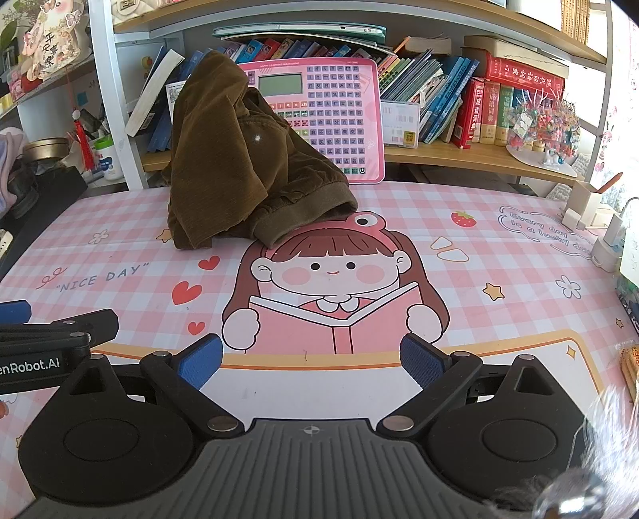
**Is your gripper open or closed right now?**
It is open

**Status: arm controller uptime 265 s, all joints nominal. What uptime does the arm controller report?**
The arm controller reports an uptime of 265 s.

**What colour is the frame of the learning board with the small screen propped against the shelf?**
The frame of the board is pink.

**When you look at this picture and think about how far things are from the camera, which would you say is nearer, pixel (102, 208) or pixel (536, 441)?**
Going with pixel (536, 441).

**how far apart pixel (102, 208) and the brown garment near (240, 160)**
About 36.4 cm, straight-line.

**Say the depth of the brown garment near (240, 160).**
I'd estimate 27.7 cm.

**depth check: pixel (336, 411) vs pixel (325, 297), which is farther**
Farther: pixel (325, 297)

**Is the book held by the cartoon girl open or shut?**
Open

